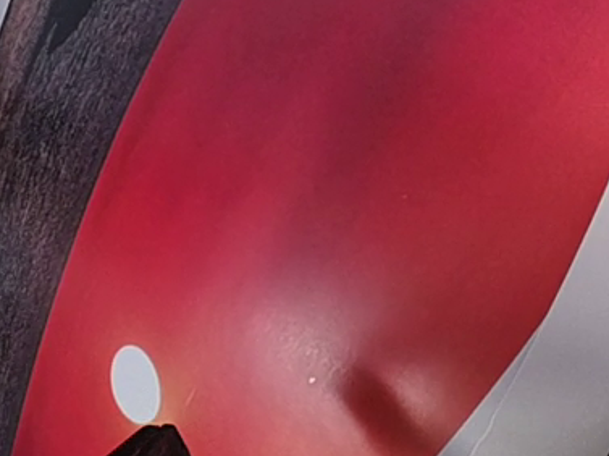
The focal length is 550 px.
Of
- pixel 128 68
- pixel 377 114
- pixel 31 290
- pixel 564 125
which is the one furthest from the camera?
pixel 31 290

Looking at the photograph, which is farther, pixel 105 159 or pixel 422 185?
pixel 105 159

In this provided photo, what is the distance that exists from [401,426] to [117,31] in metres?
0.15

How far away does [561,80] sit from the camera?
0.10m

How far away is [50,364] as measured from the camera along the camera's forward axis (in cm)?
19.5

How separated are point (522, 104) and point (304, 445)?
0.310ft

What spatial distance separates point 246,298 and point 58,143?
103mm

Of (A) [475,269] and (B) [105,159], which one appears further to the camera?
(B) [105,159]

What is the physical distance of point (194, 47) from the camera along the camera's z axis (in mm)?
149

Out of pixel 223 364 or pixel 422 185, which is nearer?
pixel 422 185

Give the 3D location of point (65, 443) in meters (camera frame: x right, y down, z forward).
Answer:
(-0.095, 0.084, 0.193)

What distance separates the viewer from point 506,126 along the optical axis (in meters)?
0.10

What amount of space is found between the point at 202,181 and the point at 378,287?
0.188ft

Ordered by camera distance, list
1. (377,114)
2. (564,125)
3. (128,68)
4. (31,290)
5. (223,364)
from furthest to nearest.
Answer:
(31,290)
(128,68)
(223,364)
(377,114)
(564,125)

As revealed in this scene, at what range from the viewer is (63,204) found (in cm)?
18.6

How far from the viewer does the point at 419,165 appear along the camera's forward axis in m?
0.11

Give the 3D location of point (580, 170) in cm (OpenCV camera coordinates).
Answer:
(5.2, -1.0, 9.4)

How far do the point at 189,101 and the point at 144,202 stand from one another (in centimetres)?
3.3

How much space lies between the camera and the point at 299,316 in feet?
0.43

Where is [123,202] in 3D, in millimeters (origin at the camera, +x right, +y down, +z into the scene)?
(-56, -7, 166)

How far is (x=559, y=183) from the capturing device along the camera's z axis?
0.10 meters

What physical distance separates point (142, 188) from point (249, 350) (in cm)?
5.9

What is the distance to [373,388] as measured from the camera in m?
0.12
